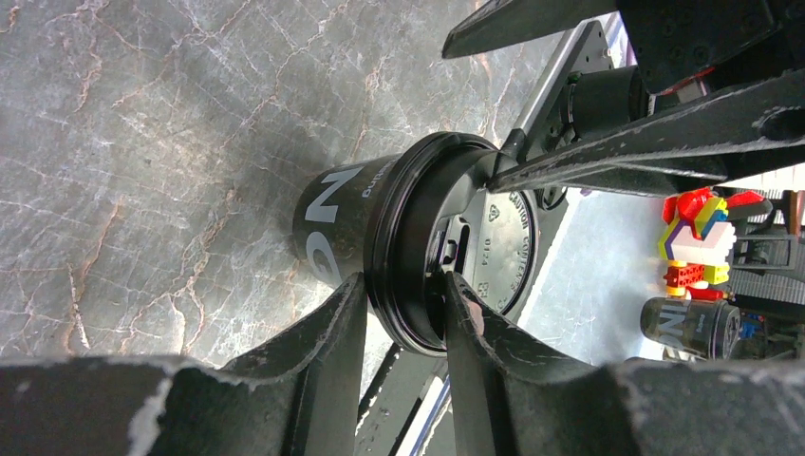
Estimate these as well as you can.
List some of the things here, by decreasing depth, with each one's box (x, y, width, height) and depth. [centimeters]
colorful toy block: [664, 263, 40, 34]; 65.4 cm
colorful toy block: [703, 262, 27, 23]; 65.1 cm

